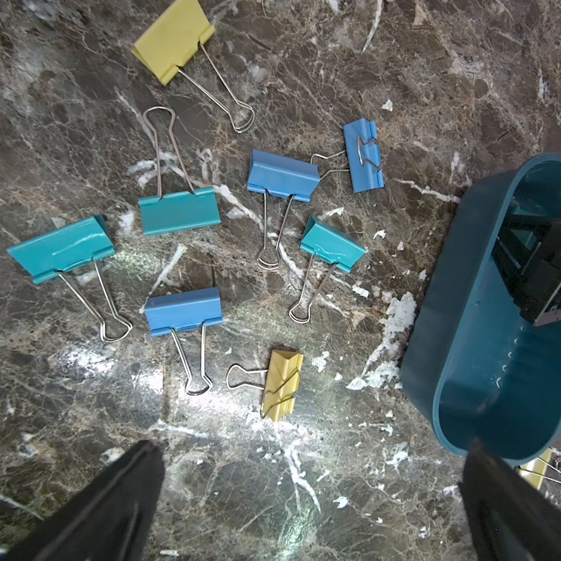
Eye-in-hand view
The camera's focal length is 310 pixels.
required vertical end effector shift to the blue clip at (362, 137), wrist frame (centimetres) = up: 7
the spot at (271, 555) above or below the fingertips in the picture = below
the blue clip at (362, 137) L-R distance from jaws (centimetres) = right: 4
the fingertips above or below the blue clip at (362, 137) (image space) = below
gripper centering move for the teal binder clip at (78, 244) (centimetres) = left: 15; up: 2
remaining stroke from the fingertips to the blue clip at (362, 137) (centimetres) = 20
